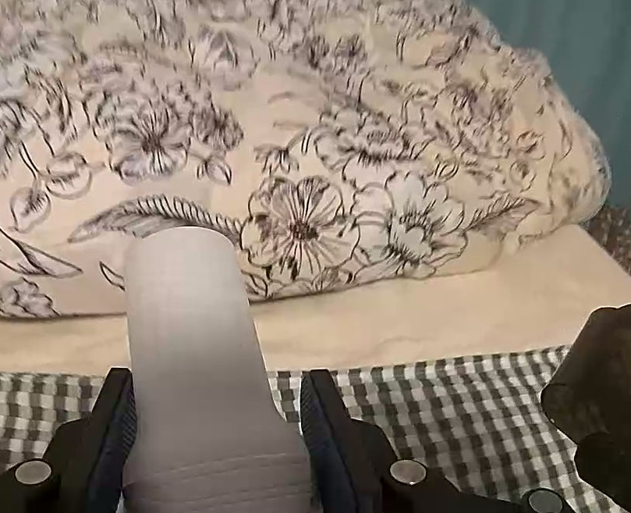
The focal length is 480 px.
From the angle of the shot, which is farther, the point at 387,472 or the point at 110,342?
the point at 110,342

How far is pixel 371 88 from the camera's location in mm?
511

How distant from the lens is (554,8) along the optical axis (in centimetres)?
110.2

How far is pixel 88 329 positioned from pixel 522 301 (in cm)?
42.8

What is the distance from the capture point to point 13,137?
0.328 metres

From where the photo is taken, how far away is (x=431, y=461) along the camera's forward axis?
0.317 m

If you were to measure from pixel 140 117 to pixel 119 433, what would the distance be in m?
0.335

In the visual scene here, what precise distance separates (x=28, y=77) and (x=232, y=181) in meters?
0.207

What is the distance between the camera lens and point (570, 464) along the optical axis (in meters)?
0.317

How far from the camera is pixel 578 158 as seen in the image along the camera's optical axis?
568mm

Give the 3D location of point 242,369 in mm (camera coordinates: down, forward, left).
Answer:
(27, 113, 17)

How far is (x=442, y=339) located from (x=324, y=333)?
4.31 inches

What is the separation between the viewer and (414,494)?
2.97 inches

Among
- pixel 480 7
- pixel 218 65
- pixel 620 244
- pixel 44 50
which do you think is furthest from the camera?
pixel 620 244

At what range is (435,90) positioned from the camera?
51.0 centimetres

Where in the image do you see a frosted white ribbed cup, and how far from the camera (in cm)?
[213, 429], 9.6 cm

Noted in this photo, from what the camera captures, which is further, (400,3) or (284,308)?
(400,3)

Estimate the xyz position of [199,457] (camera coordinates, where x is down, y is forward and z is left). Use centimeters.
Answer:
(4.1, 8.9, 2.2)

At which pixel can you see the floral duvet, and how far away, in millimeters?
[158,132], 370 millimeters
